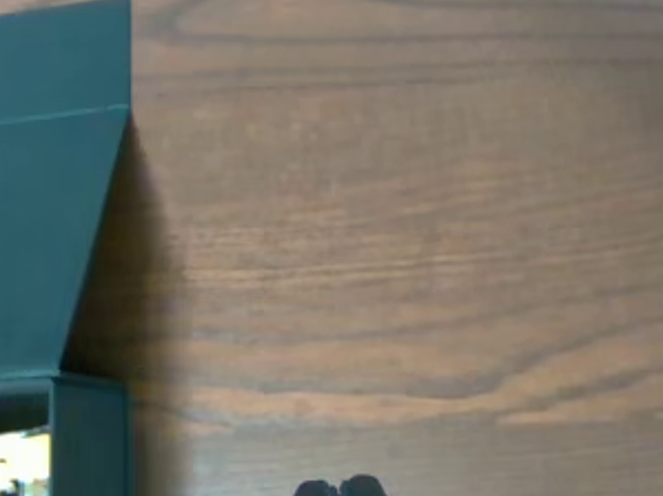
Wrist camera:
**Question:** Estimate how far from the lens pixel (635,384) is. Answer in meters.
**Answer:** Close to 0.360 m.

**Question:** Distance from pixel (21,249) to pixel (626,346), in meters?
**Answer:** Roughly 0.313 m in a straight line.

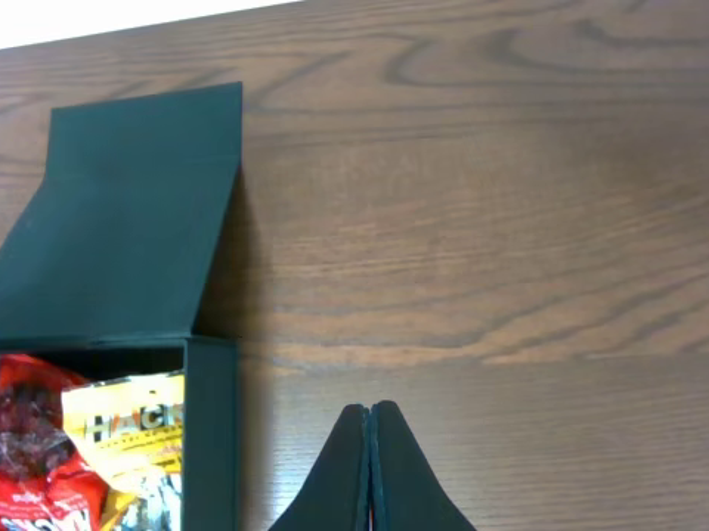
**Question:** Estimate how far from the lens pixel (384,53) is. Answer in meters.
**Answer:** Close to 0.435 m.

**Question:** Distance from pixel (157,186) to pixel (367,322), in meters?
**Answer:** Roughly 0.222 m in a straight line.

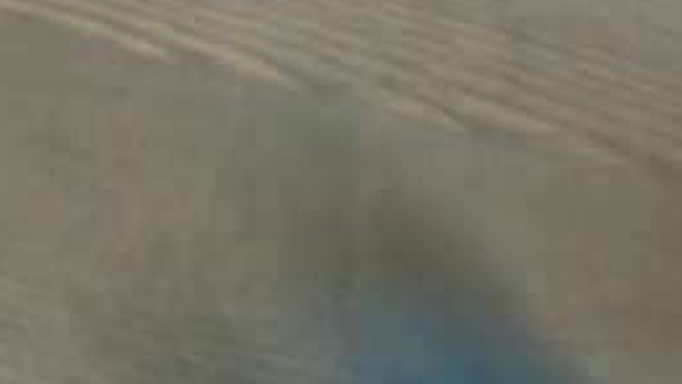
**Question:** Estimate how far from the lens pixel (151,307) is. Answer in meters.
**Answer:** Close to 0.314 m.

**Question:** Distance from pixel (117,268) to pixel (53,242), in meters?
**Answer:** Roughly 0.027 m in a straight line.

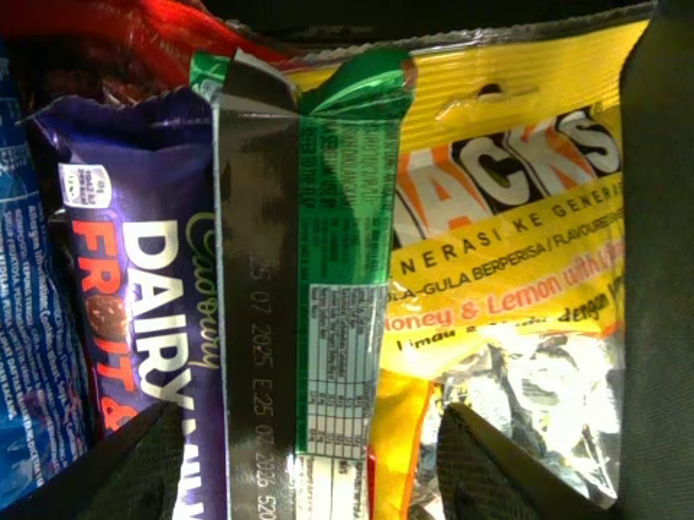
**Question:** Estimate how far from the lens pixel (688,318) is. Answer in meters.
**Answer:** Close to 0.121 m.

**Question:** Distance from pixel (688,318) to pixel (503,119), in meters?
**Answer:** Roughly 0.066 m in a straight line.

